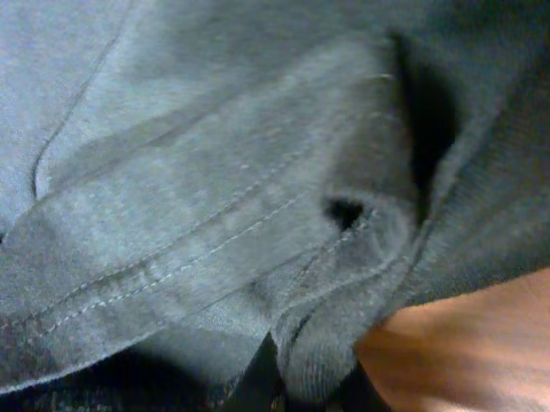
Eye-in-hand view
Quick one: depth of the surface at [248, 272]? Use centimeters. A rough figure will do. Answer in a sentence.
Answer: Measured from the camera, the surface at [248, 272] is 10 cm away.
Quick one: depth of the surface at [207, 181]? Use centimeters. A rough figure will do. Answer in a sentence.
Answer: Measured from the camera, the surface at [207, 181] is 11 cm away.
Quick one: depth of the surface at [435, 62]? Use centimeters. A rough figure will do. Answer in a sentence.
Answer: Measured from the camera, the surface at [435, 62] is 8 cm away.
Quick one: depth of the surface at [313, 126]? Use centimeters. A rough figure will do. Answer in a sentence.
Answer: Measured from the camera, the surface at [313, 126] is 9 cm away.
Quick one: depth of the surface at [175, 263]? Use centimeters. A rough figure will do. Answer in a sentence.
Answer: Measured from the camera, the surface at [175, 263] is 11 cm away.
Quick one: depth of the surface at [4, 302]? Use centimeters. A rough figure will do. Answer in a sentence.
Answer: Measured from the camera, the surface at [4, 302] is 14 cm away.
